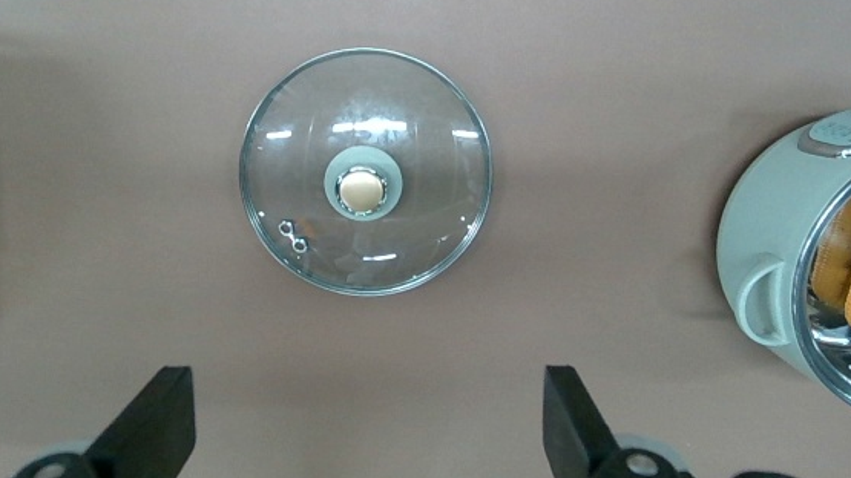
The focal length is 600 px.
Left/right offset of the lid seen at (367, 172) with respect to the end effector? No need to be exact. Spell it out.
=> Three centimetres left.
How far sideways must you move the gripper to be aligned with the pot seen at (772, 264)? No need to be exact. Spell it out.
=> Thirty centimetres right.
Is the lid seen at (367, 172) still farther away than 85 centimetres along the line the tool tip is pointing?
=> No.
